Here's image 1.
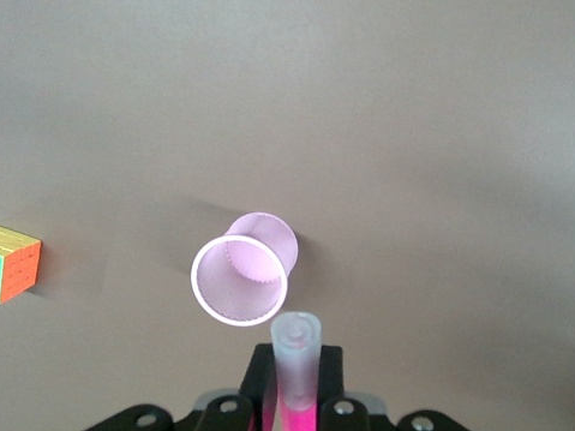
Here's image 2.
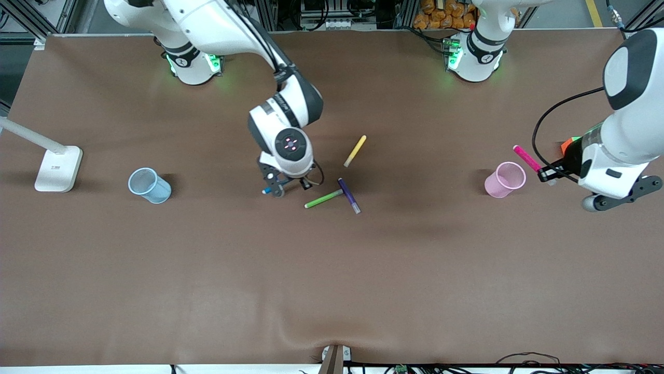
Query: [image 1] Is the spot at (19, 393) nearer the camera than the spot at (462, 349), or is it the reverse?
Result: spot at (462, 349)
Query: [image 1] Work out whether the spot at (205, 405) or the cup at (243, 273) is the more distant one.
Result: cup at (243, 273)
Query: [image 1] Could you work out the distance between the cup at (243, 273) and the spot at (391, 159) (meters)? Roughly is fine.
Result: 0.21
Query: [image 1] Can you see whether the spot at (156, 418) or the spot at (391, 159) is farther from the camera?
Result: spot at (391, 159)
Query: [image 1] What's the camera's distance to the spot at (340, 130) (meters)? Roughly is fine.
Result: 0.48
